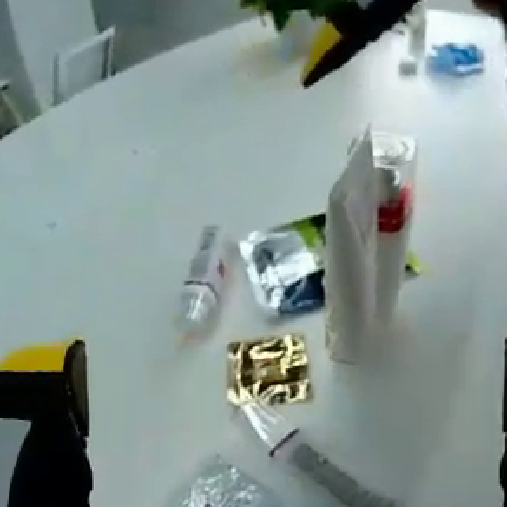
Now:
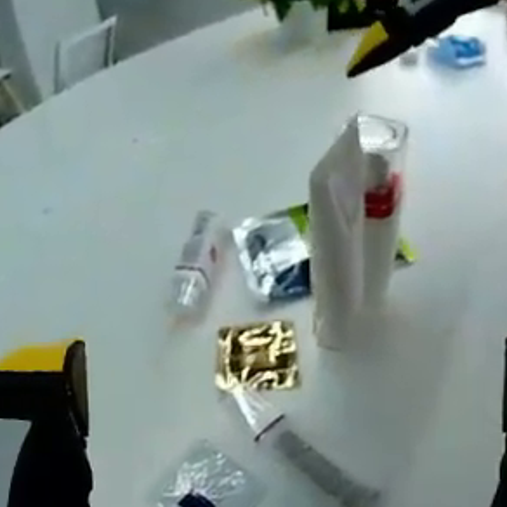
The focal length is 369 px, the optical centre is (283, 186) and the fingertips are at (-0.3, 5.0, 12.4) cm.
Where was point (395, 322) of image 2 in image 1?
[404, 333]
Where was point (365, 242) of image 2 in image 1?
[377, 256]
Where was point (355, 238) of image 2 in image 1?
[368, 254]
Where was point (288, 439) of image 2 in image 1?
[303, 453]
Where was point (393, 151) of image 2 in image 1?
[404, 166]
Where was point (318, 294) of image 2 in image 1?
[332, 309]
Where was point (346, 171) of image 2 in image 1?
[360, 187]
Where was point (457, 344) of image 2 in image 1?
[468, 353]
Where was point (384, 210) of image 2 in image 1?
[395, 224]
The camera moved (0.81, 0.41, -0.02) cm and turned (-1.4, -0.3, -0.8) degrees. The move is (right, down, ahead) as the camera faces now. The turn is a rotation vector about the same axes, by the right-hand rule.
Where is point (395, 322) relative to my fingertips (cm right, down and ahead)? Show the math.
In image 1: (404, 333)
Lens distortion: too large to triangulate
Estimated depth ≈ 28.4 cm
Right of the camera ≈ 9.3 cm
Down from the camera ≈ 11.4 cm
Offset = (right, down, depth) - fingertips = (9.3, 11.4, 28.4) - (-0.3, 5.0, 12.4) = (9.6, 6.4, 16.0) cm
Would closing now pinch that exact spot? no
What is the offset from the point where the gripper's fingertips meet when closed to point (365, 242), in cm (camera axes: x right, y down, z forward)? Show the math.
In image 1: (377, 256)
Lens distortion: too large to triangulate
Estimated depth ≈ 22.9 cm
Right of the camera ≈ 5.2 cm
Down from the camera ≈ 3.6 cm
Offset = (right, down, depth) - fingertips = (5.2, 3.6, 22.9) - (-0.3, 5.0, 12.4) = (5.5, -1.4, 10.5) cm
Would closing now pinch that exact spot? no
